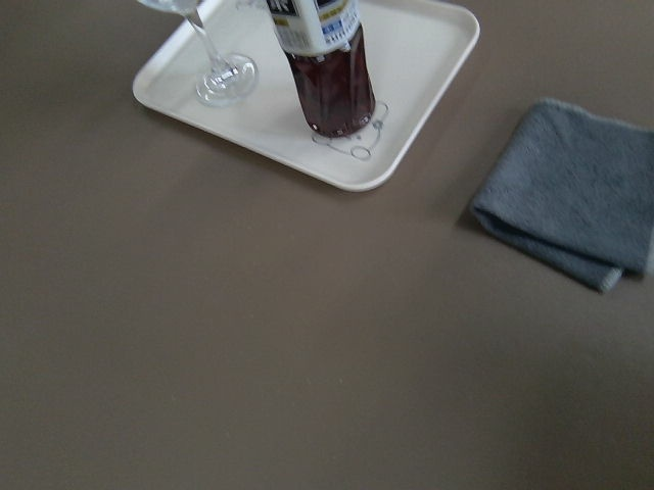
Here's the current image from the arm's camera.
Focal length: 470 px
What's the camera's distance to the surface at <89, 303>? [cm] Roughly is fine.
42cm
What's the distance to the surface at <635, 324> from the camera position? [cm] Roughly is fine.
32cm
Of the surface at <462, 181> and the surface at <437, 386>, which sits deeper in the scene?
The surface at <462, 181>
Estimate the distance from the camera to the surface at <513, 134>. [cm] Roughly is fine.
40cm
Estimate how far from the lens the surface at <628, 313> is. [cm] Roughly is fine.
32cm
